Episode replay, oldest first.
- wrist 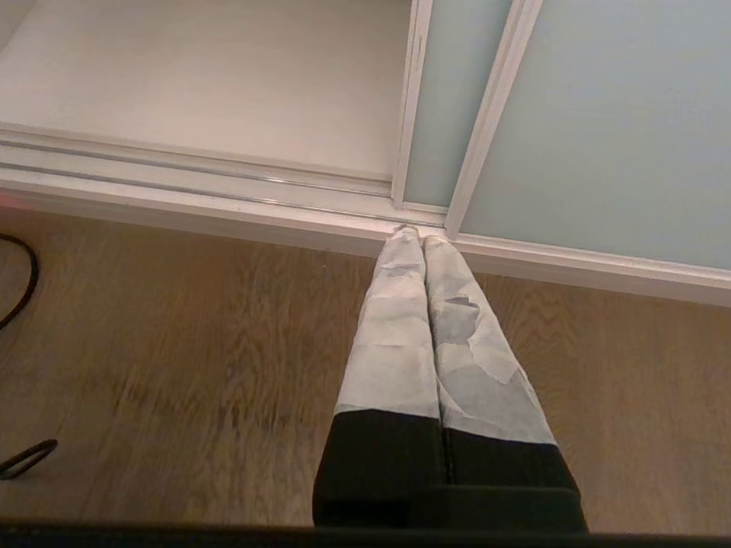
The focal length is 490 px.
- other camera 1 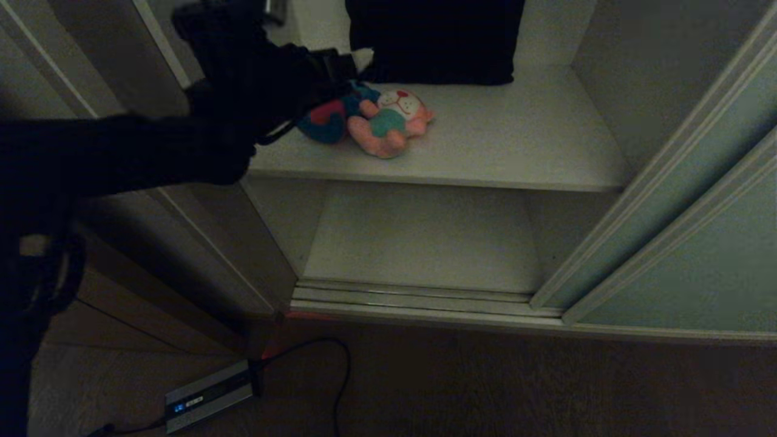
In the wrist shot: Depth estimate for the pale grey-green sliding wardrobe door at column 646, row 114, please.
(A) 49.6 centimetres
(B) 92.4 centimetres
A
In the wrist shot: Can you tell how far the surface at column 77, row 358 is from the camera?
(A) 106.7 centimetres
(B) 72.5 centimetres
B
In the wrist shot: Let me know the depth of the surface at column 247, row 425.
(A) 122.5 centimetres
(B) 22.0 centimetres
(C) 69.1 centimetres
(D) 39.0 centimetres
C
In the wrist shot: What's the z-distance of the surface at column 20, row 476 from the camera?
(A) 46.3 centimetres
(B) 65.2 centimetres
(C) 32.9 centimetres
B
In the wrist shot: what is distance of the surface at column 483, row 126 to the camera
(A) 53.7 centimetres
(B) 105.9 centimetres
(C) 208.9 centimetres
A
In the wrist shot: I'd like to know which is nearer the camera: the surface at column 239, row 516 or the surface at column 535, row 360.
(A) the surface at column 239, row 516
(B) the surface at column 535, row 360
A
